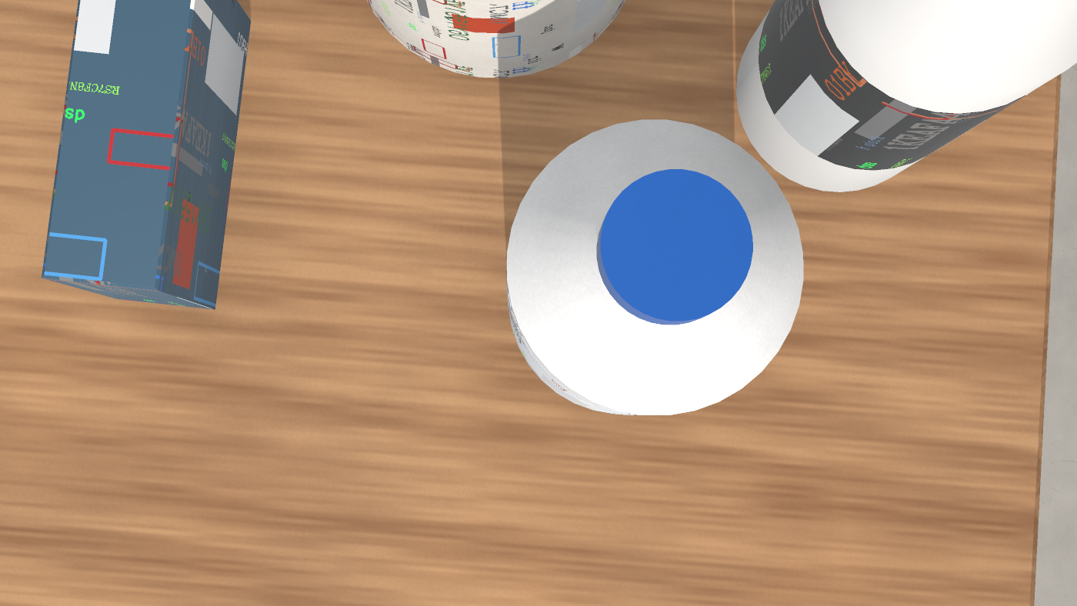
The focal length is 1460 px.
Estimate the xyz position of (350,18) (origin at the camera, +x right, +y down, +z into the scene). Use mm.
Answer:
(-56, -84, 433)

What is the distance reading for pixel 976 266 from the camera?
0.430 metres

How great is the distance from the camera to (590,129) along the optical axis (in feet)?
1.415

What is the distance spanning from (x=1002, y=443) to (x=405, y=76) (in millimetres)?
205

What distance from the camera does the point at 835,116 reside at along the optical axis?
35.1 cm

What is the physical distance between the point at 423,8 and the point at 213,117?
0.071 m

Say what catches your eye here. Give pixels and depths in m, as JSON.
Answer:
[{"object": "box", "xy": [148, 149], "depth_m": 0.358}]

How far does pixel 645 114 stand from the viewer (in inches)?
17.01

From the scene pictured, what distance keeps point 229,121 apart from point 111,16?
6.2cm

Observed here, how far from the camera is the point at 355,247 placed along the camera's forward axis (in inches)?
16.84

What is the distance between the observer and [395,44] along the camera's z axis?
0.432 metres

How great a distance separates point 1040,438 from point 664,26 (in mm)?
164

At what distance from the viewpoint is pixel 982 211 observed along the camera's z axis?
1.416 feet

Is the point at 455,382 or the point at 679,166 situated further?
the point at 455,382

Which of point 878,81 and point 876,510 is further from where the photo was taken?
point 876,510

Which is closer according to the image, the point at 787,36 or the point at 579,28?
the point at 787,36

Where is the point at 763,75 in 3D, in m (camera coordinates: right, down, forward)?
(0.060, -0.060, 0.388)

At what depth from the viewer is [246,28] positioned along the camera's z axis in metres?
0.426
